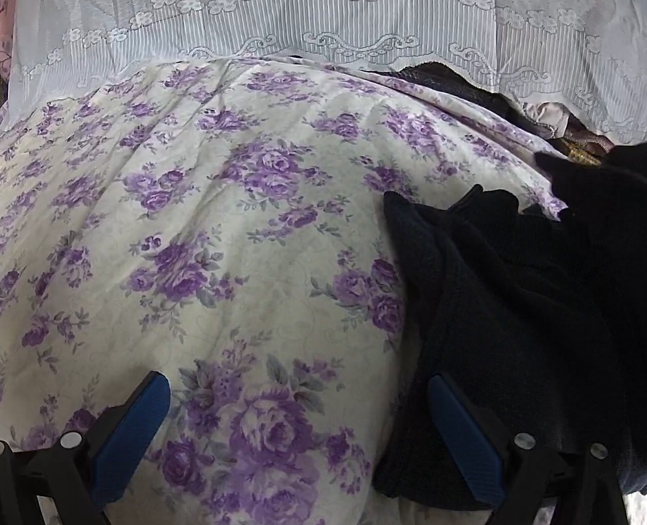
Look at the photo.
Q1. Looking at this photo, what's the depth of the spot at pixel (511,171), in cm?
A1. Approximately 26.1 cm.

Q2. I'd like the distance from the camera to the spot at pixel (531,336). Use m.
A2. Its depth is about 0.137 m.

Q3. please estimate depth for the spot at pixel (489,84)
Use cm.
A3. It's 39.2 cm away.

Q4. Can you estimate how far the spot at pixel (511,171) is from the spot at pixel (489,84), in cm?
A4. Just about 25.2 cm.

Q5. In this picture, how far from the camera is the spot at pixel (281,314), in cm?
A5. The depth is 13.1 cm.

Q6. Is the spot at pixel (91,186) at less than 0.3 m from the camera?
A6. Yes

